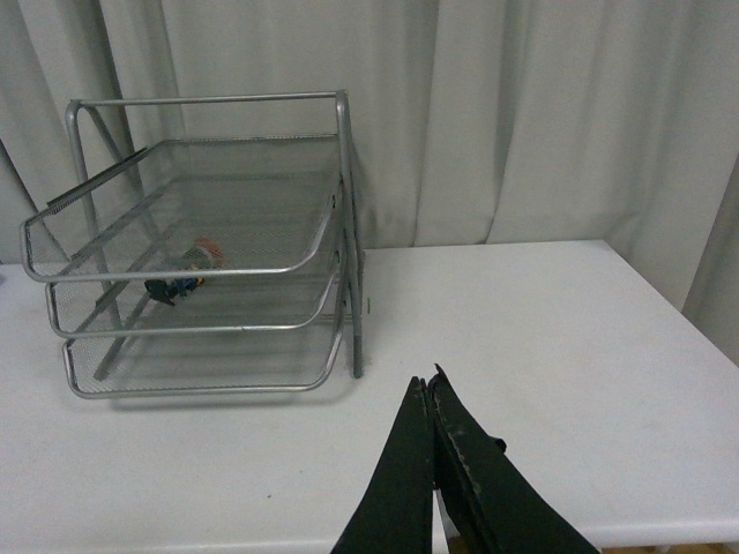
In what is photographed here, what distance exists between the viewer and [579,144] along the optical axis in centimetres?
62.1

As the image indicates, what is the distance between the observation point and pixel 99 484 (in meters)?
0.378

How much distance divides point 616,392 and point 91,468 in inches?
19.24

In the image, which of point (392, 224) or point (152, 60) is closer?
point (152, 60)

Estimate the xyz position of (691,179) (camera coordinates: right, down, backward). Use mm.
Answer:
(432, -139, -612)

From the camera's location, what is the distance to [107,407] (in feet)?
1.473

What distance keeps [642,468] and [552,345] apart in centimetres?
16.4

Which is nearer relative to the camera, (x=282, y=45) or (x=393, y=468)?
(x=393, y=468)

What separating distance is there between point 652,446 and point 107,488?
462 millimetres

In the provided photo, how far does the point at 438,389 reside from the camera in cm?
9.1

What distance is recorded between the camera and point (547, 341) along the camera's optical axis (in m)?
0.525

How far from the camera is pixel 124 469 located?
15.32 inches

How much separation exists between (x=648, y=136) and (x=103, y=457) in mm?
734

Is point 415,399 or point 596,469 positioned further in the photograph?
point 596,469

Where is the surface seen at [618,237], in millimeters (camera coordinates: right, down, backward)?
(385, -71, -708)

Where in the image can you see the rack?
(196, 254)

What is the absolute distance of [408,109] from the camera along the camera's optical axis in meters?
0.599

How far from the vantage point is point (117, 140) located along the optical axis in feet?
1.892
